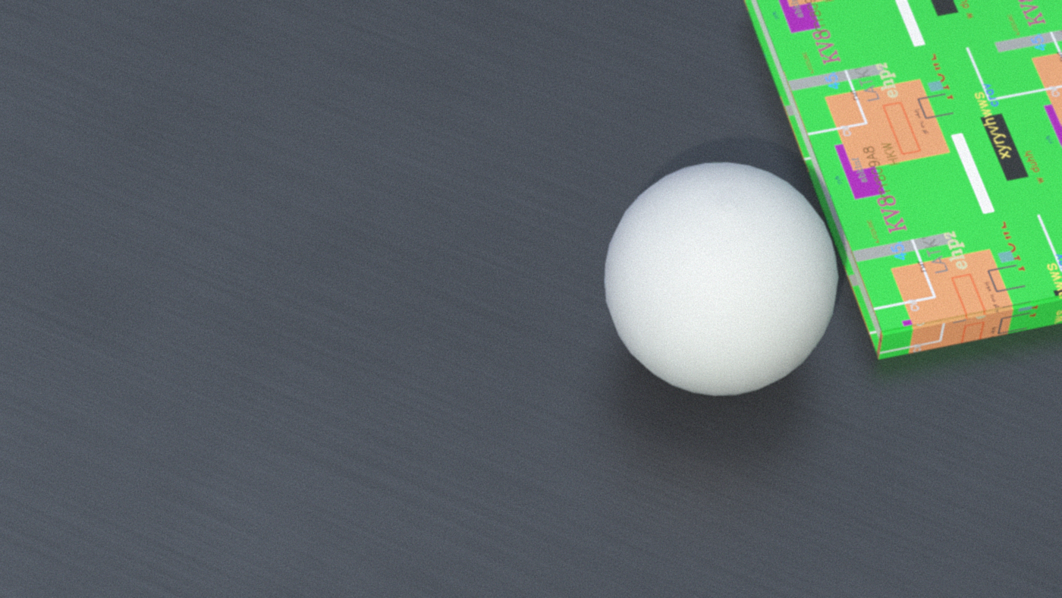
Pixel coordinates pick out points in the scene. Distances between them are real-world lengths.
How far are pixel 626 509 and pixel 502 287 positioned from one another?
0.281 feet

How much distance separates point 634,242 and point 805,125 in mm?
102

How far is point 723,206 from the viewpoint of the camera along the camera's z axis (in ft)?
2.823

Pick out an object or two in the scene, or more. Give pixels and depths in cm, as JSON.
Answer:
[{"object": "ball", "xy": [721, 278], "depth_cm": 85.4}]

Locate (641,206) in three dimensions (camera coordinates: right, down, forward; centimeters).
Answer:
(3.1, -2.6, 87.5)

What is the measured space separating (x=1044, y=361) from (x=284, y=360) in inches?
8.82

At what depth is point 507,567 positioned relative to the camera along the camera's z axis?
87.0 centimetres

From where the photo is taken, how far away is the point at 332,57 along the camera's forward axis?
0.978 meters

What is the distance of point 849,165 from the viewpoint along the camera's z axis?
0.937 meters

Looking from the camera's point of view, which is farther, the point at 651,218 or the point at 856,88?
the point at 856,88

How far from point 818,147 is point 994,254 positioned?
6.4cm

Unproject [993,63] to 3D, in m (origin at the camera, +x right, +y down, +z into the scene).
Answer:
(0.144, -0.073, 0.961)

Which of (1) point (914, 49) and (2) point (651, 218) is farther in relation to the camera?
(1) point (914, 49)

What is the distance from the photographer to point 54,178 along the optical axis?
0.949m

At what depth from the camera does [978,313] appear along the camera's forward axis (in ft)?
2.974

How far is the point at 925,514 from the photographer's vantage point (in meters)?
0.881

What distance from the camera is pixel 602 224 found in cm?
94.0

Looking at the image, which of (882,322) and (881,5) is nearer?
(882,322)
